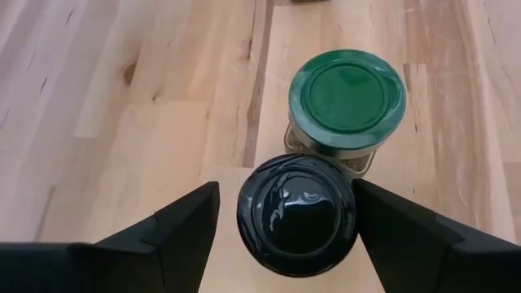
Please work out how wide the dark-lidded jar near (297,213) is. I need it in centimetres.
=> 4.2 cm
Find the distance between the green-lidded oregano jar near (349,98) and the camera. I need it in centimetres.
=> 10.2 cm
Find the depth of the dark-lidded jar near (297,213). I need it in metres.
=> 0.092 m
